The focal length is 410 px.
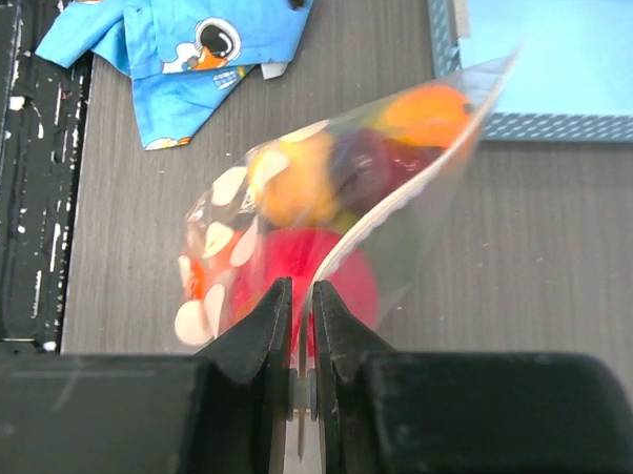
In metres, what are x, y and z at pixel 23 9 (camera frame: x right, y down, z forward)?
(-0.269, -0.209, 0.372)

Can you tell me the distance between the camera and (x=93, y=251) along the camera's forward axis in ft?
1.150

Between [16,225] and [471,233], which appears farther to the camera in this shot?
[471,233]

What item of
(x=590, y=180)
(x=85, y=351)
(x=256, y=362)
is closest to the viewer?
(x=256, y=362)

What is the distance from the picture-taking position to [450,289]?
15.41 inches

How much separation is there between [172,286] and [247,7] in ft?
0.827

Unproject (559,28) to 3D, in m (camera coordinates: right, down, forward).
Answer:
(0.266, -0.227, 0.453)

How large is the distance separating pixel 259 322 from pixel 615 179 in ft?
1.559

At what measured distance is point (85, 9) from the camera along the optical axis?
1.203ft

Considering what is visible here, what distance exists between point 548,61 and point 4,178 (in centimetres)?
54.4

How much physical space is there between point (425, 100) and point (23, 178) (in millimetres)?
337

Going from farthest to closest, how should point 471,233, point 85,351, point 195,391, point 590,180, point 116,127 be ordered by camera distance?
1. point 590,180
2. point 471,233
3. point 116,127
4. point 85,351
5. point 195,391

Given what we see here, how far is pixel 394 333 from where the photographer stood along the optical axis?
14.86 inches

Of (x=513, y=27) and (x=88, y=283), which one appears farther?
(x=513, y=27)

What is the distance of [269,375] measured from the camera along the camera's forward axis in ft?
0.238

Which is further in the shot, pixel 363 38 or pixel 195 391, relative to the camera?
pixel 363 38

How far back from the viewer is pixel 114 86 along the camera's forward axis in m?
0.375

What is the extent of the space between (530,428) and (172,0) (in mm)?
407

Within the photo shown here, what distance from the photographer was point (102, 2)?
0.367 m

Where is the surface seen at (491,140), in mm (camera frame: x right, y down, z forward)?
(177, -98, 420)

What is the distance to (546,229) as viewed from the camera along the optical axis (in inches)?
16.34

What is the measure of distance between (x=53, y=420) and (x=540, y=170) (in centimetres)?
47.3

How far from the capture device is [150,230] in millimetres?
360
